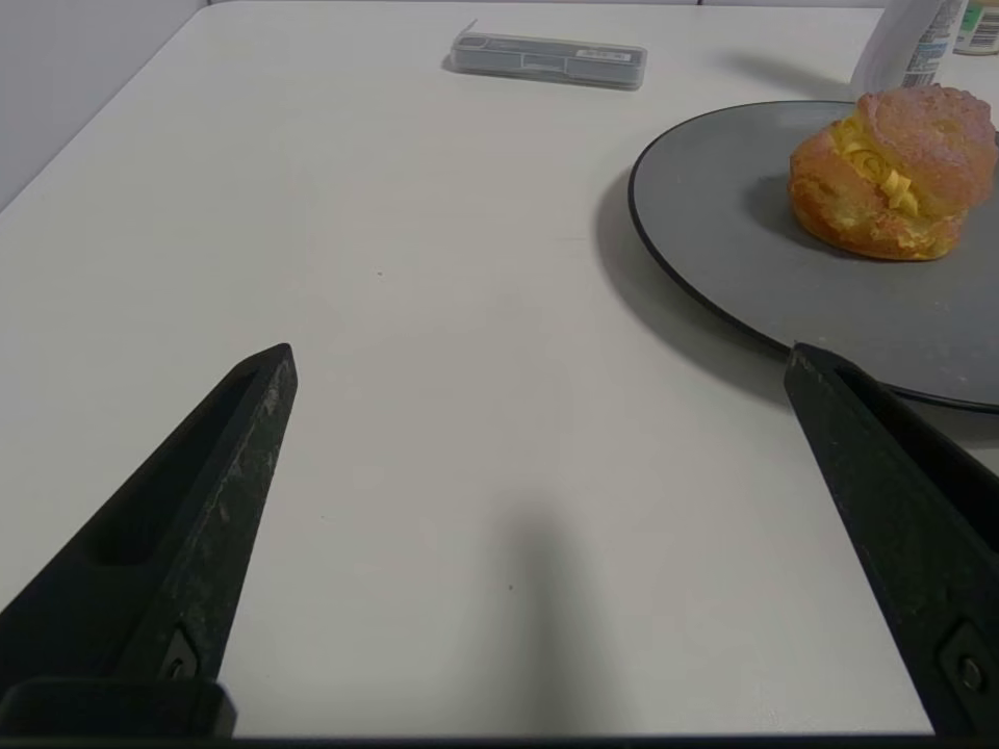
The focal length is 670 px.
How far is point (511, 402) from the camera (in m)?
0.241
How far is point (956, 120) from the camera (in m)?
0.263
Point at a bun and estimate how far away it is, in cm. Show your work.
Location: (895, 168)
Endpoints: (892, 89), (892, 258)
Size in the image = 258 - 89 = 169 px
Actual size ≈ 6.9 cm
Depth = focal length × actual size / size in the image = 670 × 6.9 / 169 = 27.4 cm
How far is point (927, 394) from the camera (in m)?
0.212
